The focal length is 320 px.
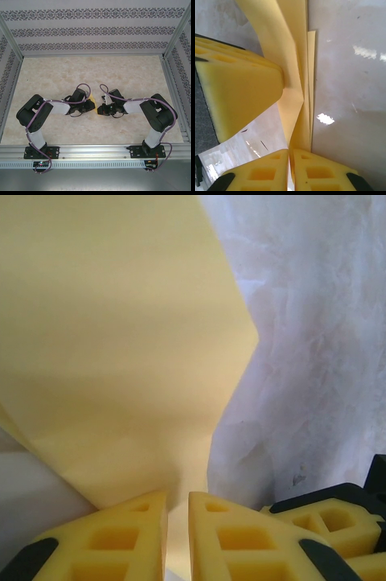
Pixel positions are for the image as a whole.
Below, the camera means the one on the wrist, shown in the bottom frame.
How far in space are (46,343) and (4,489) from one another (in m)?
0.032

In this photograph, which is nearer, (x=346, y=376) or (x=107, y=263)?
(x=107, y=263)

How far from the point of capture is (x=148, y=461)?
0.288ft

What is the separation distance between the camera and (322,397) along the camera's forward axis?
171 mm

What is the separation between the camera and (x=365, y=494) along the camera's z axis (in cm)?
11.4

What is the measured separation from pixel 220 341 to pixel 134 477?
0.048 metres

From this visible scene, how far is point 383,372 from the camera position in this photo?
24.9 cm

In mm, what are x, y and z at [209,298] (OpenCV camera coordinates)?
(5, -26, 94)

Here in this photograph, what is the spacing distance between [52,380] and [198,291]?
0.048 meters

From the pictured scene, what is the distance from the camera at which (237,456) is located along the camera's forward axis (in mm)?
122

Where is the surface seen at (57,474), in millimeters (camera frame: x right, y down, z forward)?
(-31, 20, 71)

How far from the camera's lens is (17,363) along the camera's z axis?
6.0cm

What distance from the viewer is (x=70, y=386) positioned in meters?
0.068

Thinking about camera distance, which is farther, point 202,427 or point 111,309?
point 202,427

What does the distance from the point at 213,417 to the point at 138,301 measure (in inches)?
1.84

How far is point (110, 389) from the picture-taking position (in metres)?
0.075

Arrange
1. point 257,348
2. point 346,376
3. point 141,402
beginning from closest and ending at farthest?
point 141,402 → point 257,348 → point 346,376
